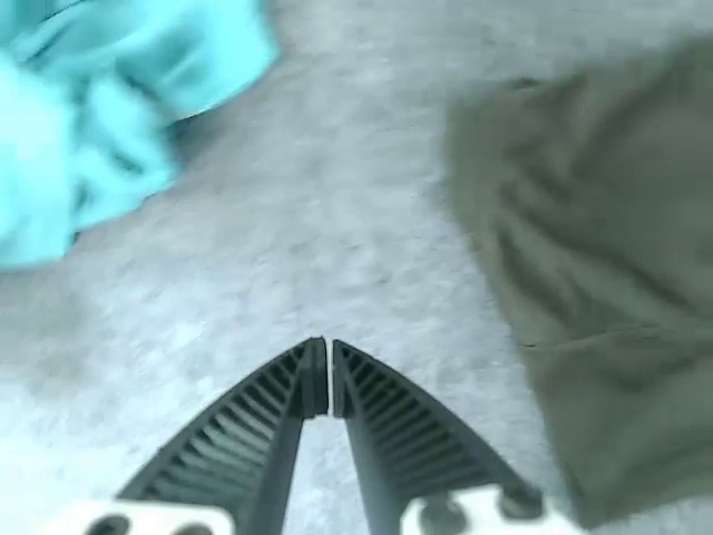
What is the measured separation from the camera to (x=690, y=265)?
23.4 centimetres

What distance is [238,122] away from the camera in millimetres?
244

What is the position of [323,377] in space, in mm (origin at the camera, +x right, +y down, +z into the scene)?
(-8, 27, 123)

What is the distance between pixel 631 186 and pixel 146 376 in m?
0.261

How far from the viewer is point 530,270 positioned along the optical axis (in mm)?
242

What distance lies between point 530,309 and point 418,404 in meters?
0.157

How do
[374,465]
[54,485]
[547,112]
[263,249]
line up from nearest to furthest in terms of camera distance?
[374,465], [547,112], [263,249], [54,485]

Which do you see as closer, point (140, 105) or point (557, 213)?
point (140, 105)

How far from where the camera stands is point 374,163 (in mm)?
241

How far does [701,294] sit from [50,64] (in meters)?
0.324

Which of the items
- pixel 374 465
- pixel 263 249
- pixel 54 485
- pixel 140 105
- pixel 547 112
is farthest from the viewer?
pixel 54 485

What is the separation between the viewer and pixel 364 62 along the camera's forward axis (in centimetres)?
23.5

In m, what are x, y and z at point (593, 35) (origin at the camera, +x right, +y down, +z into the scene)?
(0.105, -0.103, 0.223)

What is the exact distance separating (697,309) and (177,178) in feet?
0.848

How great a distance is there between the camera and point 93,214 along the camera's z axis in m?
0.247

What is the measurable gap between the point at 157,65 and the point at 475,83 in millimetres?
146

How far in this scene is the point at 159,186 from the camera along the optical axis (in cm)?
20.8

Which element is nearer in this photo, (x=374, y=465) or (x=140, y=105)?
(x=374, y=465)

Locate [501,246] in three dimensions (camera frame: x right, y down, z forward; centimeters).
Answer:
(7.1, -1.0, 24.1)

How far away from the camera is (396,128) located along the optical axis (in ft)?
0.780

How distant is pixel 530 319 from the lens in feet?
0.806

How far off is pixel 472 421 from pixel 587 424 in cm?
5.6

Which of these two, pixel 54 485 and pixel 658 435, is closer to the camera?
pixel 658 435
